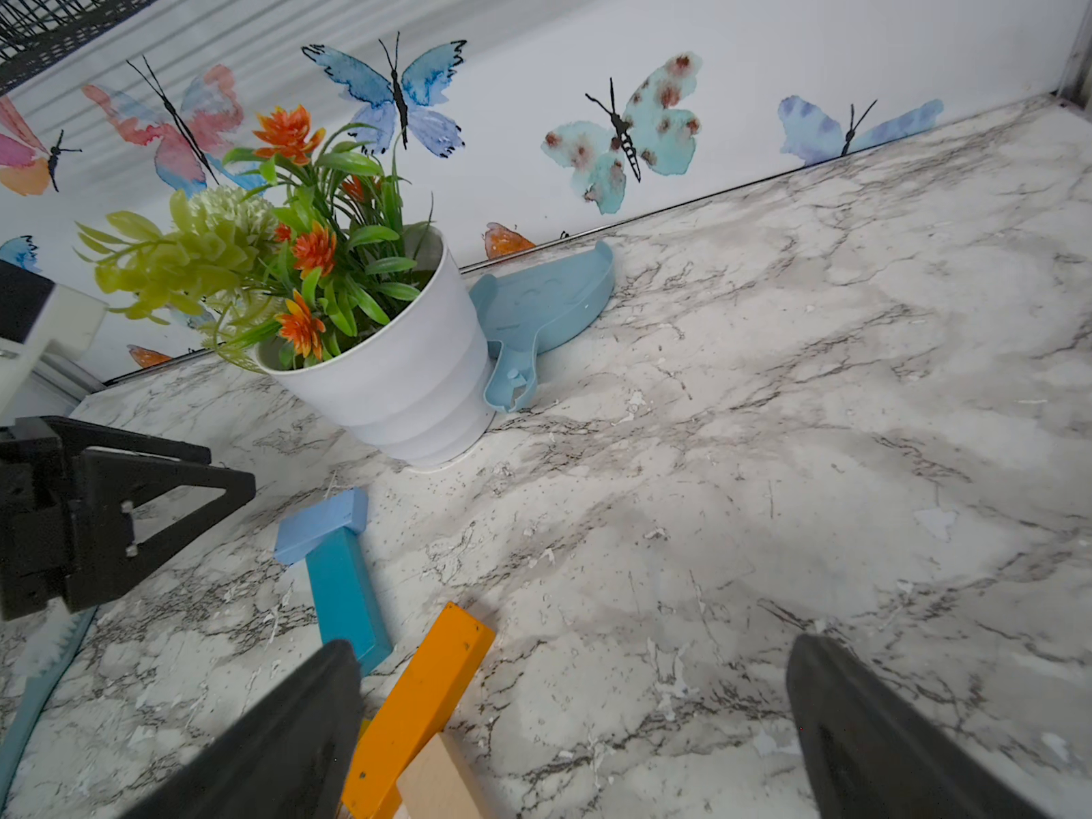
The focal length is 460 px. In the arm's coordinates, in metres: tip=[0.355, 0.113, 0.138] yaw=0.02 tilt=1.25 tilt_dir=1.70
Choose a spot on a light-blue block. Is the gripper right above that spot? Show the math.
Light-blue block: at (318, 536)
Where the gripper would land: (668, 774)
Error right in the image: about -0.215 m
Error up in the image: about 0.125 m
Image right, in the arm's axes = (cos(yaw), sin(yaw)) = (cos(0.02), sin(0.02)) = (1.000, 0.020)
Image up, in the arm's axes = (-sin(yaw), cos(yaw)) = (-0.020, 1.000)
Move = error right * image right + error up * image up = -0.215 * (1.000, 0.020) + 0.125 * (-0.020, 1.000) = (-0.217, 0.121) m
Target = tip + move = (0.355, 0.113) + (-0.217, 0.121) = (0.138, 0.234) m
Length of the move = sqrt((-0.217)^2 + 0.121^2) = 0.248 m
Lined up (within 0.02 m)? 0.248 >= 0.02, so no
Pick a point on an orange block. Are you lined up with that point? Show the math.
Orange block: at (413, 714)
Where the gripper would land: (668, 774)
Error right in the image: about -0.117 m
Error up in the image: about 0.023 m
Image right, in the arm's axes = (cos(yaw), sin(yaw)) = (cos(0.02), sin(0.02)) = (1.000, 0.020)
Image up, in the arm's axes = (-sin(yaw), cos(yaw)) = (-0.020, 1.000)
Move = error right * image right + error up * image up = -0.117 * (1.000, 0.020) + 0.023 * (-0.020, 1.000) = (-0.117, 0.021) m
Target = tip + move = (0.355, 0.113) + (-0.117, 0.021) = (0.238, 0.134) m
Length of the move = sqrt((-0.117)^2 + 0.021^2) = 0.119 m
Lined up (within 0.02 m)? 0.119 >= 0.02, so no
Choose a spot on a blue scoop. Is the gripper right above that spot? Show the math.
Blue scoop: at (536, 305)
Where the gripper would land: (668, 774)
Error right in the image: about -0.069 m
Error up in the image: about 0.316 m
Image right, in the arm's axes = (cos(yaw), sin(yaw)) = (cos(0.02), sin(0.02)) = (1.000, 0.020)
Image up, in the arm's axes = (-sin(yaw), cos(yaw)) = (-0.020, 1.000)
Move = error right * image right + error up * image up = -0.069 * (1.000, 0.020) + 0.316 * (-0.020, 1.000) = (-0.075, 0.315) m
Target = tip + move = (0.355, 0.113) + (-0.075, 0.315) = (0.280, 0.428) m
Length of the move = sqrt((-0.075)^2 + 0.315^2) = 0.324 m
Lined up (within 0.02 m)? 0.324 >= 0.02, so no
